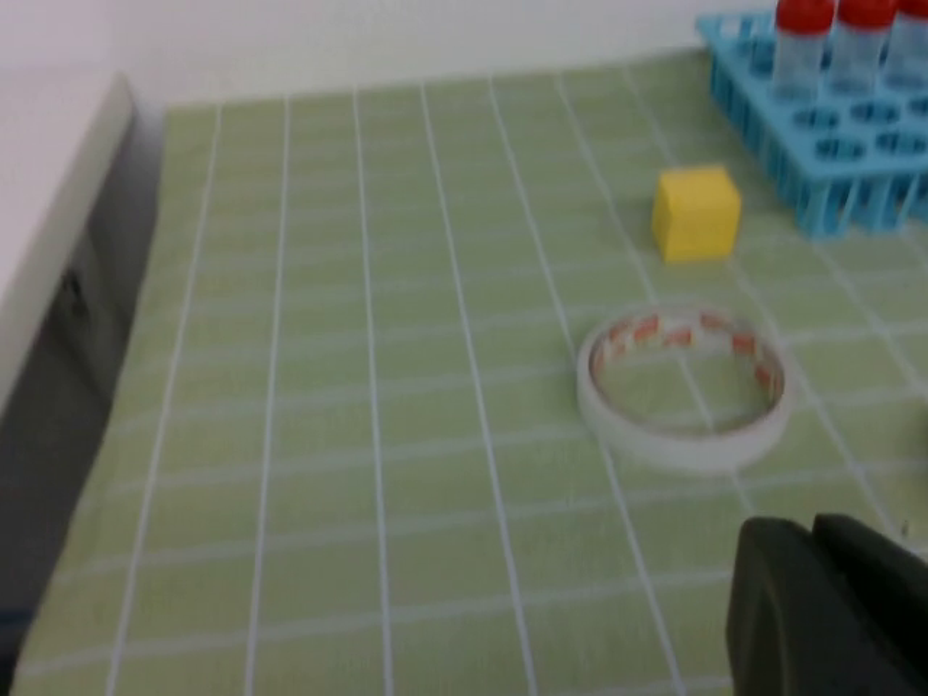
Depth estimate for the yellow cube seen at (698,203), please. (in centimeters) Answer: 46.4 cm
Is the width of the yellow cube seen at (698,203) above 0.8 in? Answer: yes
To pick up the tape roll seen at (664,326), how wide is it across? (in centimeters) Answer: 9.1 cm
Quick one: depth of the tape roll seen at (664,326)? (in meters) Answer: 0.429 m
